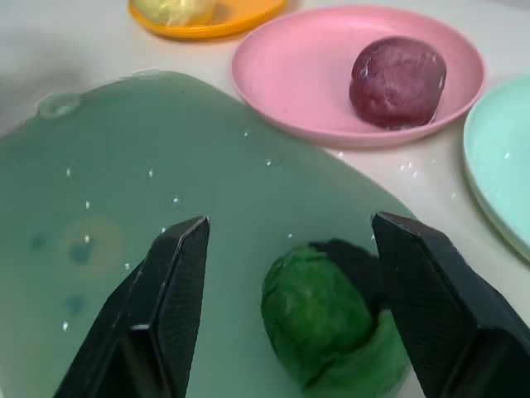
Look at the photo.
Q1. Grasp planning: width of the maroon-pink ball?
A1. 5.9 centimetres

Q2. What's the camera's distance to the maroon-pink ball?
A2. 20.3 centimetres

